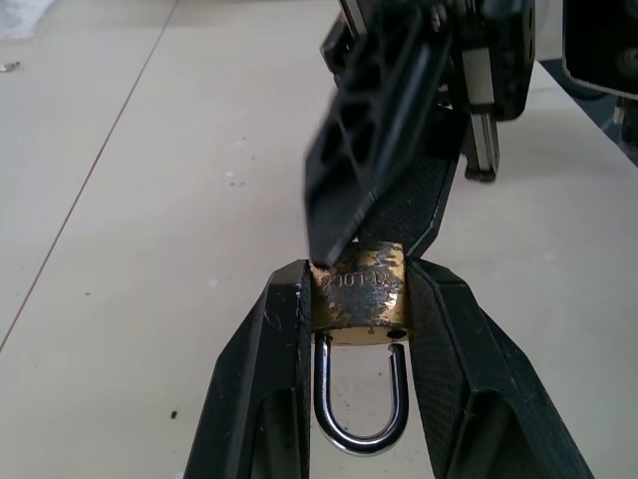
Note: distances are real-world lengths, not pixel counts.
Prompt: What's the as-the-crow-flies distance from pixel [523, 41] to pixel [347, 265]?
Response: 72 millimetres

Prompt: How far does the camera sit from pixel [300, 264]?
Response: 92 millimetres

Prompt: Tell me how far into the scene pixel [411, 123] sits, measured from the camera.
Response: 91 millimetres

